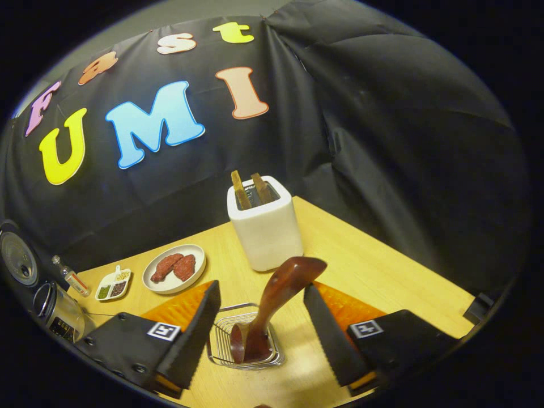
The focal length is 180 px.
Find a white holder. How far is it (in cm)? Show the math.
Position in the image: (265, 224)
Edge pixels: (236, 233), (295, 212)
Span in the image = √((295 - 236)² + (233 - 212)²) = 63 px
Physical span ≈ 11.2 cm
Distance from the camera = focal length × physical span / span in the image = 180 × 11.2 / 63 = 32.0 cm
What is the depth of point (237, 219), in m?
0.305
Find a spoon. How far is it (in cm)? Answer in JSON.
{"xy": [300, 270], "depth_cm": 11.4}
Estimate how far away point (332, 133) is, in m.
0.717
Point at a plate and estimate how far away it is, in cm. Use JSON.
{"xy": [192, 248], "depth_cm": 50.0}
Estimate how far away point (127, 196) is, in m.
0.566
